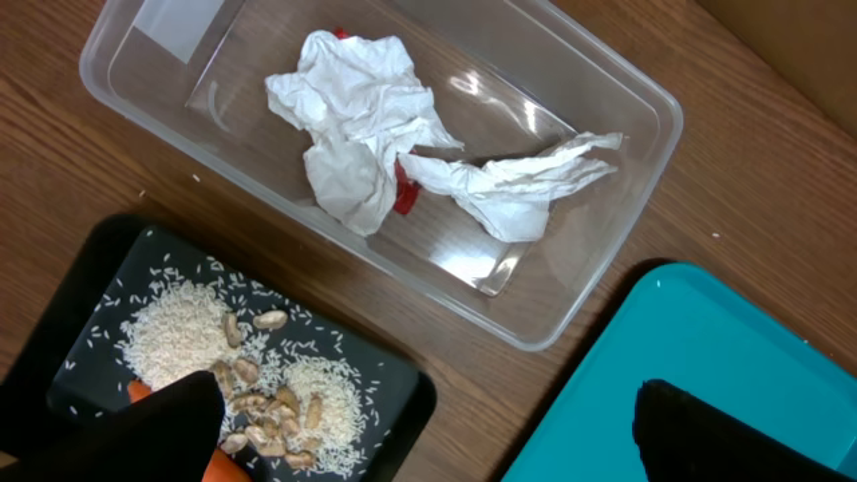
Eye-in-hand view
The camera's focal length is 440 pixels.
(1) does the black tray at (129, 247) fall within 50 centimeters of gripper tips
(Y/N)
Solution: Y.
